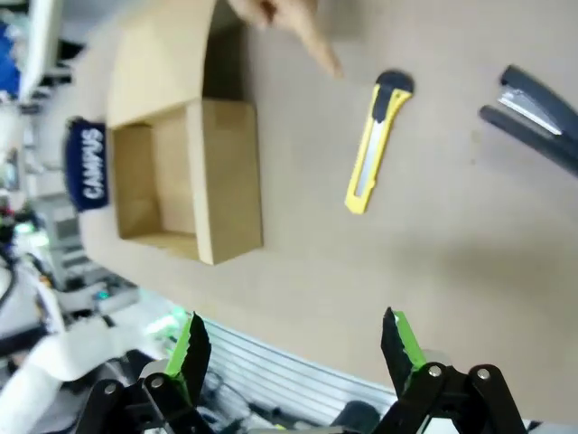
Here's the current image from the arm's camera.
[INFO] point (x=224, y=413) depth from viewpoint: 32.9in
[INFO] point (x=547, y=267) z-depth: 8.9in
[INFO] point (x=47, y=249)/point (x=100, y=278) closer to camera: Point (x=47, y=249)
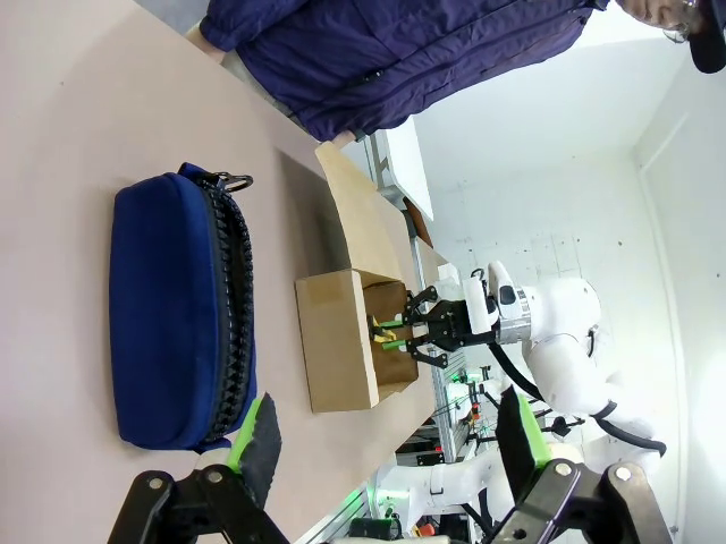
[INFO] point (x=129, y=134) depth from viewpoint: 12.5in
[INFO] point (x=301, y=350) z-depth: 21.2in
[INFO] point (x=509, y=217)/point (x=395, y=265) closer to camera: Point (x=395, y=265)
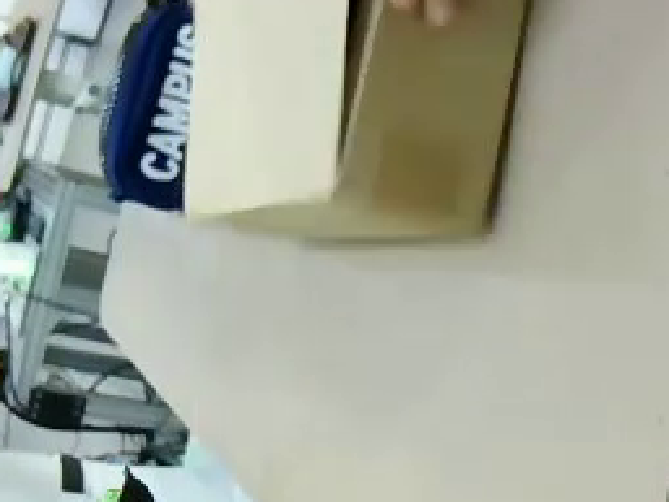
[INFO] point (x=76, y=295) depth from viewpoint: 95.3in
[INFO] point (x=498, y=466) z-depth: 17.4in
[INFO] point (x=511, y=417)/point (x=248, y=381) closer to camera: Point (x=511, y=417)
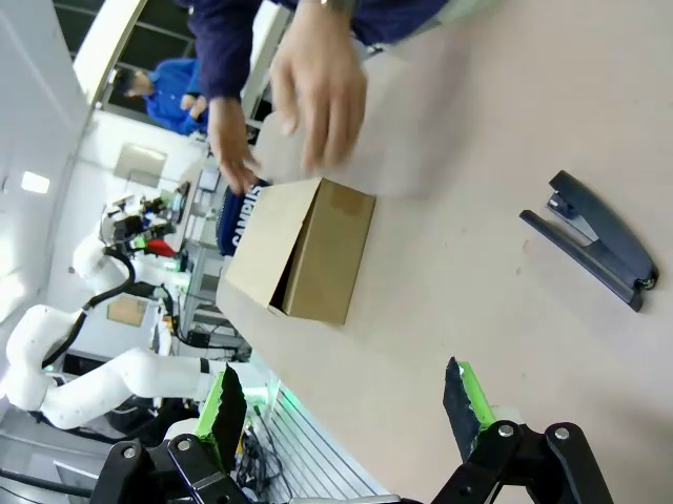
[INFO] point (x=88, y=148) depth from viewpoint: 196.5in
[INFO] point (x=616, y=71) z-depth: 9.4in
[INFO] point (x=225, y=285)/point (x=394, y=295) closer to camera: Point (x=394, y=295)
